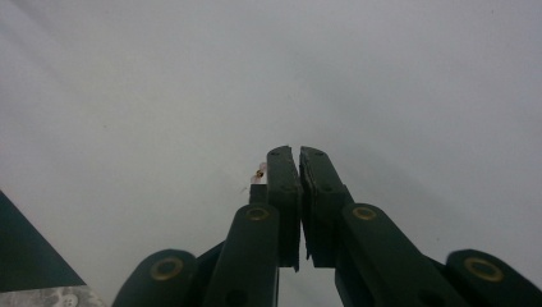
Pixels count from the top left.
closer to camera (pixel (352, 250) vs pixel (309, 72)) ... pixel (352, 250)
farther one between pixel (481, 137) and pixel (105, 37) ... pixel (105, 37)
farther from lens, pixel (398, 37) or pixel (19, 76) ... pixel (19, 76)
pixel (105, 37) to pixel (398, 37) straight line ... 0.202 metres
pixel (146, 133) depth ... 0.190 metres
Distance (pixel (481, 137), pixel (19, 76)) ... 0.320 metres
